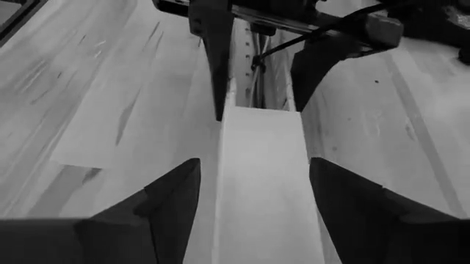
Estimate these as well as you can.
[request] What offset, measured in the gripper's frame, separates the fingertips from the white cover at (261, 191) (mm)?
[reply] The move is 4 millimetres to the right, 17 millimetres down and 9 millimetres forward.
